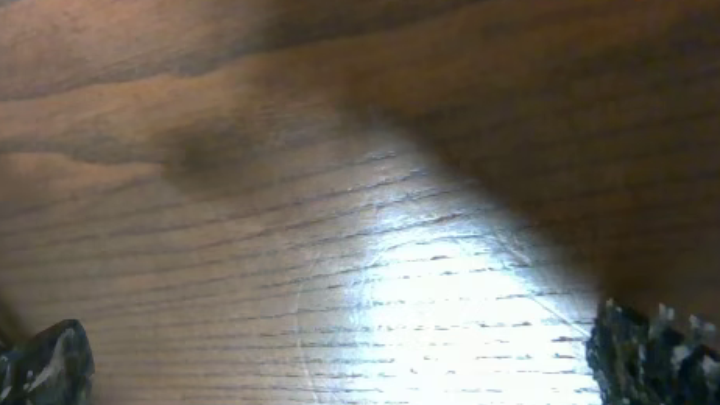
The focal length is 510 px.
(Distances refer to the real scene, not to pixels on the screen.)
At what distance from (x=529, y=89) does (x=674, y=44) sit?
2.3cm

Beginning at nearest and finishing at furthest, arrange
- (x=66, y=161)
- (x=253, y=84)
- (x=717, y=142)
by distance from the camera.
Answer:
1. (x=717, y=142)
2. (x=253, y=84)
3. (x=66, y=161)

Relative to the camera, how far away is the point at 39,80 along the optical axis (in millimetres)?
128

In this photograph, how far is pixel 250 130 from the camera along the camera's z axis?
0.11 m

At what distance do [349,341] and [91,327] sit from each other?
0.277 ft

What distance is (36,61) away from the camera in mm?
127

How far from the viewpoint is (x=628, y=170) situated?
0.296 ft

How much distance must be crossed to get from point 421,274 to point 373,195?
2.0cm

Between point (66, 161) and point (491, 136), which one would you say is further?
point (66, 161)

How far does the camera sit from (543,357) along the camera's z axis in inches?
4.14

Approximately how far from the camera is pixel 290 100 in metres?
0.11

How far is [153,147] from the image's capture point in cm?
12.2

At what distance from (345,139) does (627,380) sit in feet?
0.22

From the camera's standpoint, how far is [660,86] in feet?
0.28

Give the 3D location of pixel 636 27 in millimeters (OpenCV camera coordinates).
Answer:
(45, -29, 83)

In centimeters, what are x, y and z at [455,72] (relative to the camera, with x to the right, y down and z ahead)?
(1.8, -2.4, 9.4)

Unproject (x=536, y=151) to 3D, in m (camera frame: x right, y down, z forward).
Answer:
(0.032, -0.009, 0.094)

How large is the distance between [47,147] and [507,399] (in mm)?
133

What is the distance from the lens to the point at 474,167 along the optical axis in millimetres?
99

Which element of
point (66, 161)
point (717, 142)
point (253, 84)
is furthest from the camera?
point (66, 161)

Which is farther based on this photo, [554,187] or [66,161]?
[66,161]

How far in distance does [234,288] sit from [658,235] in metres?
0.09

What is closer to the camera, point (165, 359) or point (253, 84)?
point (253, 84)
